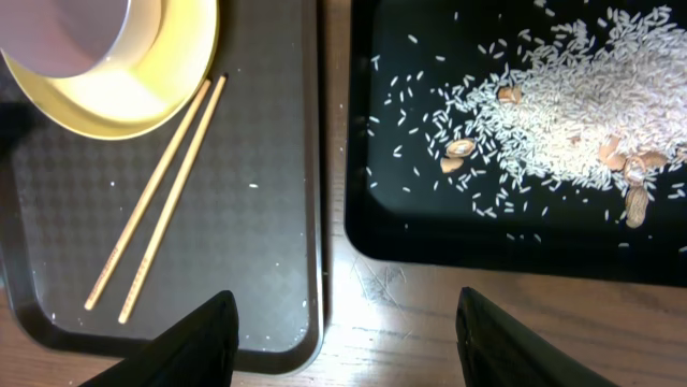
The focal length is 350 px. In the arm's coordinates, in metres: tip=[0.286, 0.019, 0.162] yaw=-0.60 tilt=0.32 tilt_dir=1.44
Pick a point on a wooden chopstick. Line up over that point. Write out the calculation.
Wooden chopstick: at (156, 177)
Where the gripper would land: (376, 206)
Offset right in the image ~ -0.182 m
Offset up in the image ~ 0.018 m
Image right, in the arm's axes = (cos(yaw), sin(yaw)) = (cos(-0.60), sin(-0.60)) = (0.825, -0.565)
Image up, in the arm's axes = (-sin(yaw), cos(yaw)) = (0.565, 0.825)
Move = offset right * image right + offset up * image up = -0.182 * (0.825, -0.565) + 0.018 * (0.565, 0.825) = (-0.140, 0.118) m
New position = tip + move = (0.286, 0.019) + (-0.140, 0.118) = (0.146, 0.137) m
Length of the move = sqrt((-0.140)**2 + 0.118**2) = 0.183 m
Lined up to begin with (within 0.02 m)? 0.183 >= 0.02, so no
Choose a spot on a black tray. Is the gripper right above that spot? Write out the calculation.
Black tray: at (415, 226)
Where the gripper would land: (376, 206)
Offset right in the image ~ 0.030 m
Offset up in the image ~ -0.014 m
Image right, in the arm's axes = (cos(yaw), sin(yaw)) = (cos(-0.60), sin(-0.60)) = (0.825, -0.565)
Image up, in the arm's axes = (-sin(yaw), cos(yaw)) = (0.565, 0.825)
Move = offset right * image right + offset up * image up = 0.030 * (0.825, -0.565) + (-0.014) * (0.565, 0.825) = (0.017, -0.028) m
New position = tip + move = (0.286, 0.019) + (0.017, -0.028) = (0.303, -0.009) m
Length of the move = sqrt(0.017**2 + (-0.028)**2) = 0.033 m
Lined up (within 0.02 m)? 0.033 >= 0.02, so no
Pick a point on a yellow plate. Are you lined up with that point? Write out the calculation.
Yellow plate: at (113, 103)
Where the gripper would land: (376, 206)
Offset right in the image ~ -0.213 m
Offset up in the image ~ 0.079 m
Image right, in the arm's axes = (cos(yaw), sin(yaw)) = (cos(-0.60), sin(-0.60)) = (0.825, -0.565)
Image up, in the arm's axes = (-sin(yaw), cos(yaw)) = (0.565, 0.825)
Move = offset right * image right + offset up * image up = -0.213 * (0.825, -0.565) + 0.079 * (0.565, 0.825) = (-0.131, 0.186) m
New position = tip + move = (0.286, 0.019) + (-0.131, 0.186) = (0.155, 0.205) m
Length of the move = sqrt((-0.131)**2 + 0.186**2) = 0.228 m
Lined up (within 0.02 m)? 0.228 >= 0.02, so no
